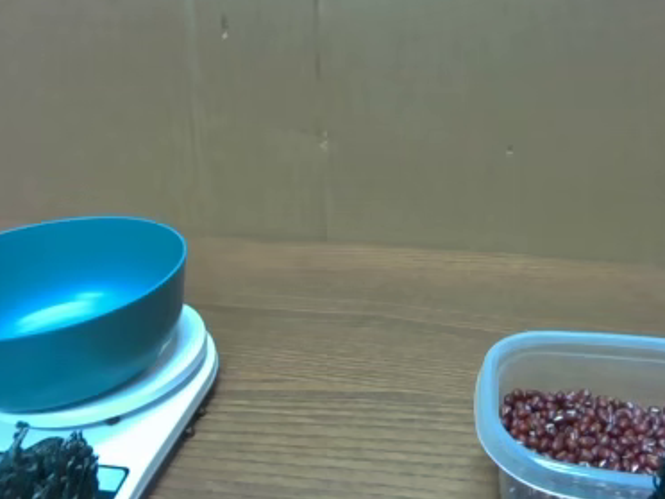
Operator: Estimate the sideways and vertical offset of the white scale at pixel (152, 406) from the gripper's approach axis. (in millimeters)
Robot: Left: 142 millimetres, down: 163 millimetres.
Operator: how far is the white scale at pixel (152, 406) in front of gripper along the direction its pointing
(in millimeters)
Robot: Approx. 215 millimetres.
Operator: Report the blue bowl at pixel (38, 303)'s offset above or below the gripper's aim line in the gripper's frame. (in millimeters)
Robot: Down: 133 millimetres.
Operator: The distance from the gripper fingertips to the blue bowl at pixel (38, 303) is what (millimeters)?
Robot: Approx. 406 millimetres.
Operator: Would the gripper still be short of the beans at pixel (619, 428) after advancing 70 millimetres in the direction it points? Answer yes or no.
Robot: Yes.
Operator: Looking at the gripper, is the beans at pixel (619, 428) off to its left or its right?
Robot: Right.
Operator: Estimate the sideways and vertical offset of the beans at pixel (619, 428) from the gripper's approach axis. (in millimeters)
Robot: Right: 128 millimetres, down: 143 millimetres.
